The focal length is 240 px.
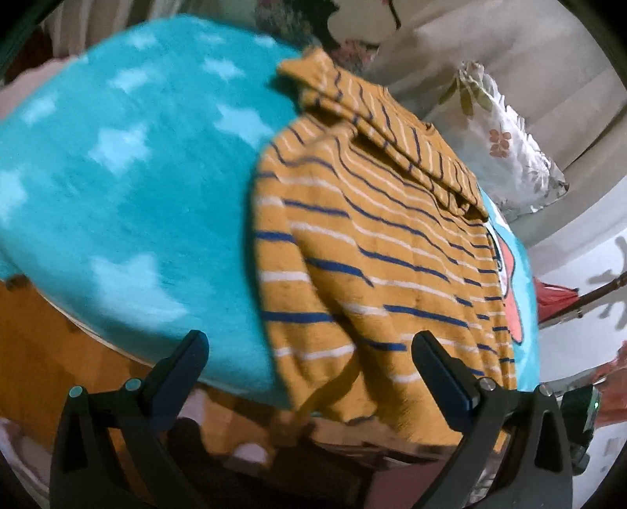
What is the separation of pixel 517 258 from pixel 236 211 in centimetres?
69.6

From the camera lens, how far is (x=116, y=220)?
0.11m

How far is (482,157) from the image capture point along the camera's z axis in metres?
0.43

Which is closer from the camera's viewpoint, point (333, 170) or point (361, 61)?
point (333, 170)

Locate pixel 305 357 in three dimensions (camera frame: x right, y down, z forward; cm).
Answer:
(-0.3, 5.3, 12.5)

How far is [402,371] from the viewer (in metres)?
0.13

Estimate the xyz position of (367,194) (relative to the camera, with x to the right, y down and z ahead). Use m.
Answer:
(0.050, -0.060, 0.207)

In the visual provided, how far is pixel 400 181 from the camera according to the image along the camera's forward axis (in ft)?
0.83

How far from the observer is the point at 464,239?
284mm

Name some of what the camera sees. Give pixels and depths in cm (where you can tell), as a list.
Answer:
- striped sleeve (376, 129): 23.5 cm
- floral pillow (509, 145)
- blanket (137, 188): 12.0 cm

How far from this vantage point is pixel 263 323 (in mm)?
133

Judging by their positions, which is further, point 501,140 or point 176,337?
point 501,140

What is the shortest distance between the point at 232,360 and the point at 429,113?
1.893 feet

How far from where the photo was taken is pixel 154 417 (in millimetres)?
52

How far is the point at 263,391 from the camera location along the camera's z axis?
128 millimetres

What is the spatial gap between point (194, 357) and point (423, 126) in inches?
21.00

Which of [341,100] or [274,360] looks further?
[341,100]

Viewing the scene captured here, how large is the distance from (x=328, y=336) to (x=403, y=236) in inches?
5.00
